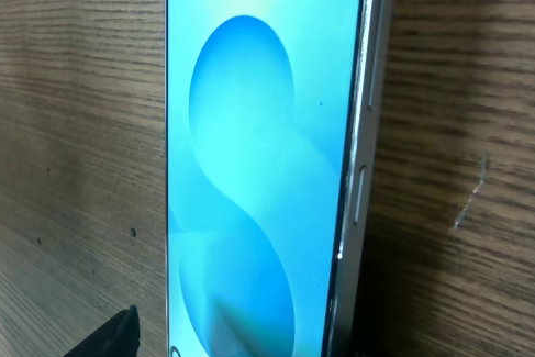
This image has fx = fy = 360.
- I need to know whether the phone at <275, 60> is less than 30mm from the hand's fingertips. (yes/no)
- no
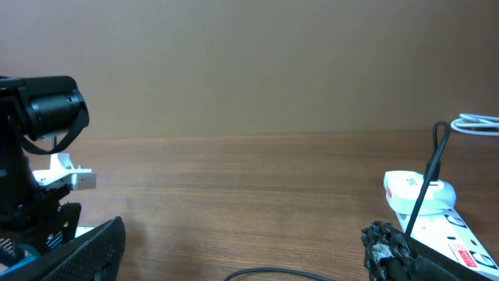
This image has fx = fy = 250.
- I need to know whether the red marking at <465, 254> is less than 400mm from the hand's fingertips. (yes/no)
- yes
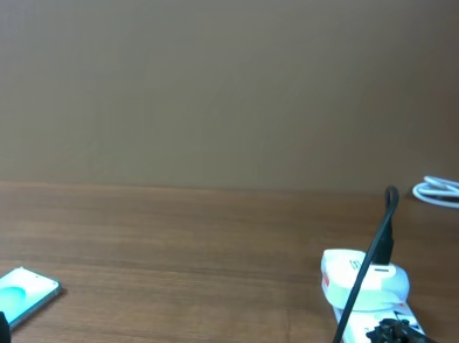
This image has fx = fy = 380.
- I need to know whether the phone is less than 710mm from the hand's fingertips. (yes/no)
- yes
